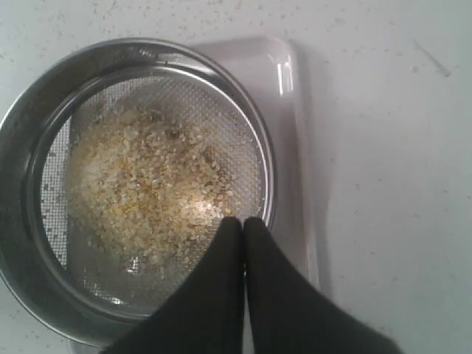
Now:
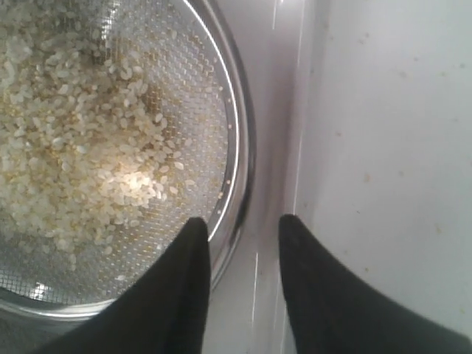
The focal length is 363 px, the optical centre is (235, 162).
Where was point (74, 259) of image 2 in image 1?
[162, 271]
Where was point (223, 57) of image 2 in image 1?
[251, 120]
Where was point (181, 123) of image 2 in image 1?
[228, 165]
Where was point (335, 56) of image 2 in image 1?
[320, 113]
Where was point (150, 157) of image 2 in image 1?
[211, 190]
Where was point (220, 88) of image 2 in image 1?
[251, 140]
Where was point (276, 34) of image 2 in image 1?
[280, 106]
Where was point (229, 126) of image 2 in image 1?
[259, 162]
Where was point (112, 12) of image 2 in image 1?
[182, 108]
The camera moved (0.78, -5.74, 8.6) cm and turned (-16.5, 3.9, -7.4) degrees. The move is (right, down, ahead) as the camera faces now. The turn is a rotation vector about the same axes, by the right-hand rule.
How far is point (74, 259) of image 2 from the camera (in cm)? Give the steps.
Same point in image 1: (162, 271)
Lens distortion: small
Corrected for the turn = (162, 271) rotated by (16.5, -3.9, 7.4) degrees = (133, 153)
Parallax in y = 153 - 259 = -106 px
Pixels from centre = 153 - 162 = -9 px
Depth = (focal length * move down - pixels from centre * move ahead) / parallax = (363 * (-5.74) - (-9) * 8.6) / (-106) = (-2083.62 - (-77.4)) / (-106) = -2006.22 / (-106) = 18.9 cm
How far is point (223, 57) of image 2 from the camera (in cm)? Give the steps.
Same point in image 1: (251, 120)
Lens distortion: small
Corrected for the turn = (251, 120) rotated by (16.5, -3.9, 7.4) degrees = (239, 9)
Parallax in y = 9 - 57 = -48 px
Pixels from centre = 9 - 162 = -153 px
Depth = (focal length * move down - pixels from centre * move ahead) / parallax = (363 * (-5.74) - (-153) * 8.6) / (-48) = (-2083.62 - (-1315.8)) / (-48) = -767.82 / (-48) = 16.0 cm
